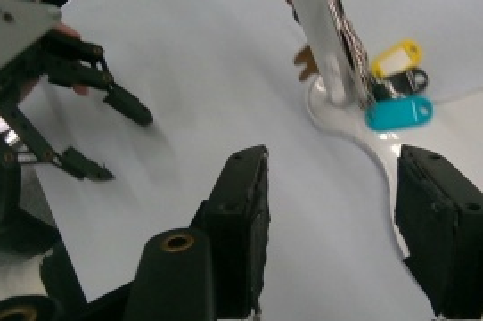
Before the grasp: does the teal tag at [405, 113] fit within a 0.046m grip aperture? Answer yes or no.
=> yes
How big is the teal tag at [405, 113] along its longest side?
=> approx. 0.048m
